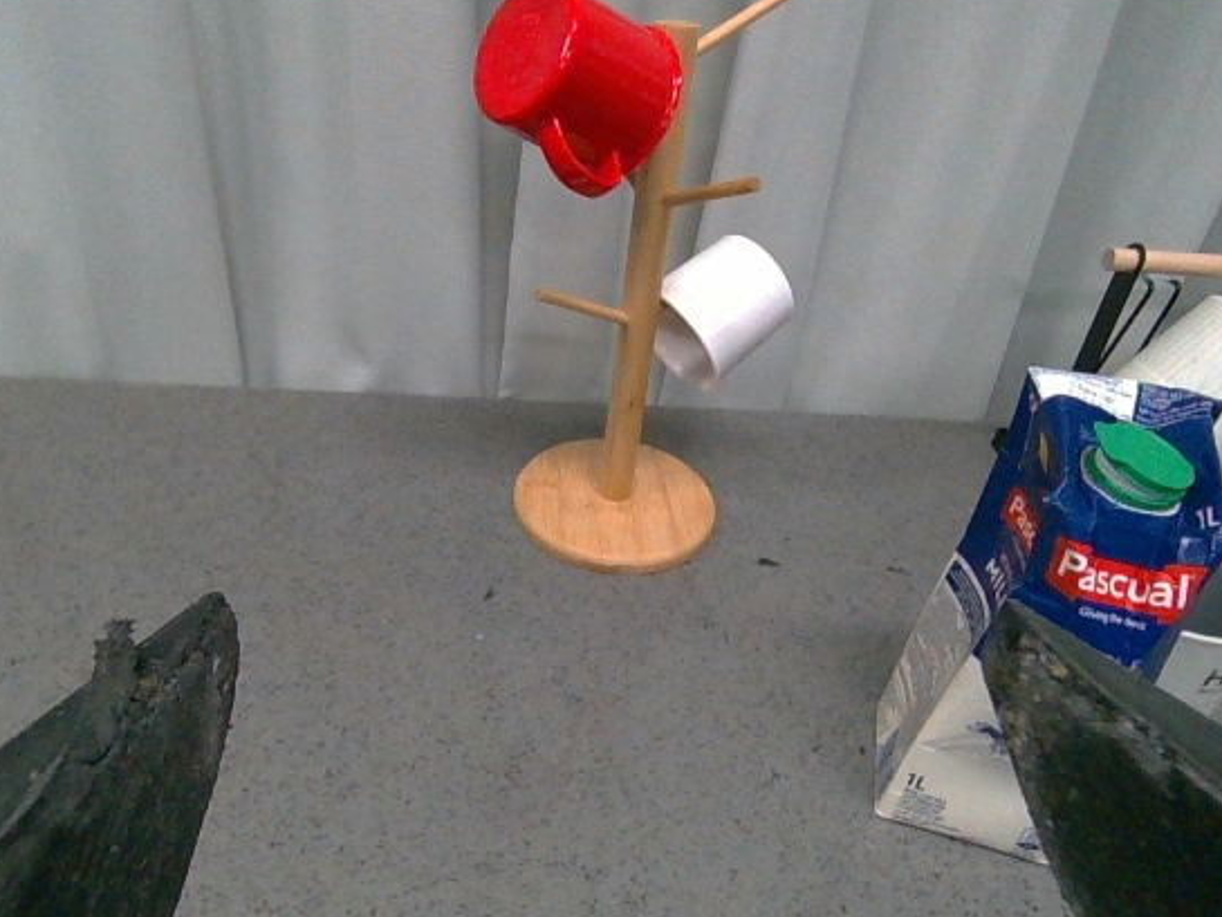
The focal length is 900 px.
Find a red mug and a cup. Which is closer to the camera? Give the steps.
Red mug: pixel (579, 79), depth ≈ 38.1 cm
Cup: pixel (725, 303), depth ≈ 50.5 cm
Comparison: 38.1 < 50.5
Closer: red mug
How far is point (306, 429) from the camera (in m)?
0.651
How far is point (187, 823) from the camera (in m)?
0.087
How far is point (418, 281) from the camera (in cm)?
64.9
